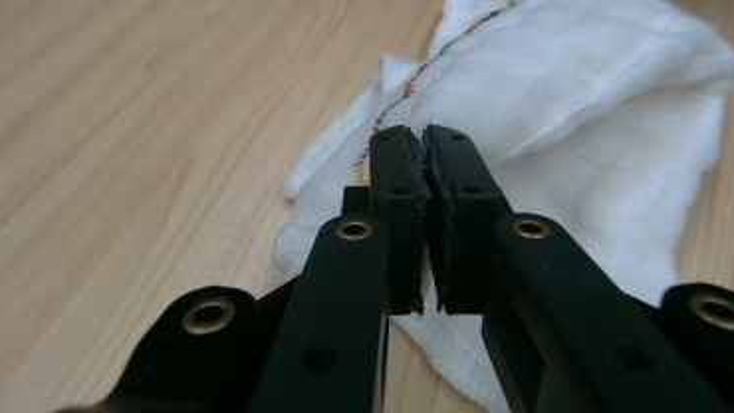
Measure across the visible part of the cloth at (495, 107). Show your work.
Actual size ≈ 15.1 cm
Edge pixels: (360, 95), (721, 127)
Size in pixels = sqrt((721 - 360)^2 + (127 - 95)^2) = 362 px
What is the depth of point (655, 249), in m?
0.15
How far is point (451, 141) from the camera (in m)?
0.10
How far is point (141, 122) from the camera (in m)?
0.22
